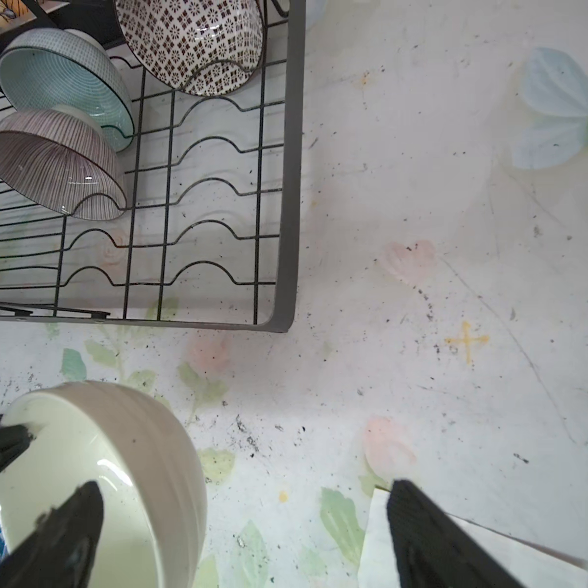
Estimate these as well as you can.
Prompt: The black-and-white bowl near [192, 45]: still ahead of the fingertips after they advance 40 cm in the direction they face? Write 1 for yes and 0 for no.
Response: 0

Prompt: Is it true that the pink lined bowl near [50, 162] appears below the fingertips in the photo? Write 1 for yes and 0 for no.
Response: 0

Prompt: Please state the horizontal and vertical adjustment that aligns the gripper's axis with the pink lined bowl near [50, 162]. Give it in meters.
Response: left: 0.189 m, up: 0.065 m

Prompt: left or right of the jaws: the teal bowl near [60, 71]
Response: left

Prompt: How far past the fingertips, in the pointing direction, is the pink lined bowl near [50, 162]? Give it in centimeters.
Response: 29.0 cm

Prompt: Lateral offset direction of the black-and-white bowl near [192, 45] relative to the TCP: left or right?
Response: left

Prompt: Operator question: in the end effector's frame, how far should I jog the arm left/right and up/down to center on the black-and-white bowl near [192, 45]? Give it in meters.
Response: left: 0.046 m, up: 0.157 m

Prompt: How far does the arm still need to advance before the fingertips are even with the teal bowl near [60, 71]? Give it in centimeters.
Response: 30.0 cm

